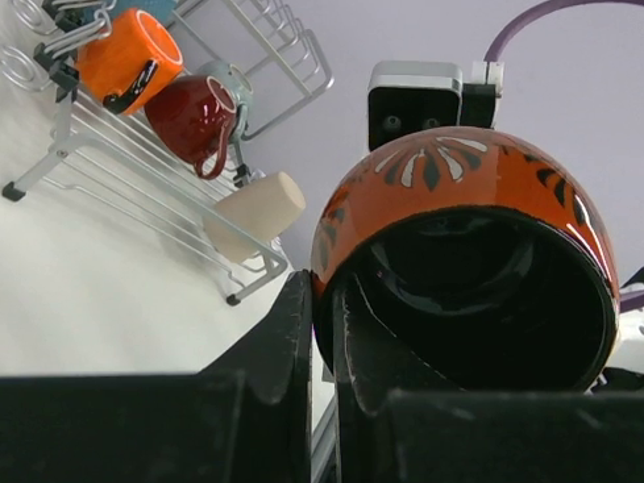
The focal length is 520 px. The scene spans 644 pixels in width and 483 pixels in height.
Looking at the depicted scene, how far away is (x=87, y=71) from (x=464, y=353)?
522 millimetres

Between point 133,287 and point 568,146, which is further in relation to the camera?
point 568,146

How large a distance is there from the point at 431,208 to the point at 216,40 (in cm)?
89.8

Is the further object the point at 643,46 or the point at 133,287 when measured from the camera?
the point at 643,46

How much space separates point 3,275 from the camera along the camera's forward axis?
1.290 feet

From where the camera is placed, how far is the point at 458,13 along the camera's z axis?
0.799 m

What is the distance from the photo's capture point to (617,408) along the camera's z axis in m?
0.033

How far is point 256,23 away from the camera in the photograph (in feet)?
2.864

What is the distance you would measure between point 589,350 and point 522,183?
0.160 ft

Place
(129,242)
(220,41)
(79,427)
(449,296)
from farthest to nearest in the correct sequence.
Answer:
(220,41) → (129,242) → (449,296) → (79,427)

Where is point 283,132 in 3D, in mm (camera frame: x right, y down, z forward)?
(-68, -194, 904)

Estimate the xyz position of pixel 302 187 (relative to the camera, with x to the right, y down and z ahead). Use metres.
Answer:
(-0.035, -0.096, 0.911)

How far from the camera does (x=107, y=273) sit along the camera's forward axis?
492mm

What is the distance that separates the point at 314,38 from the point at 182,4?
25.8cm

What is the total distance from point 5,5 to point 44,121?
156 mm

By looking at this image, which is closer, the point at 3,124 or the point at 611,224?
the point at 3,124

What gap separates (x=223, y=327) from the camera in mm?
619

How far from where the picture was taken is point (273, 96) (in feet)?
2.949

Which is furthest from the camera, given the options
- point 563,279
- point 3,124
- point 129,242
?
point 129,242

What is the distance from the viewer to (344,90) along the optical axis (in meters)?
0.865

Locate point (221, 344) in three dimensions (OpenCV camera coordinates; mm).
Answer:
(-116, 118, 600)

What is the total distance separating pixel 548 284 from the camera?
148 millimetres

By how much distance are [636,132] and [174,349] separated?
0.720 meters
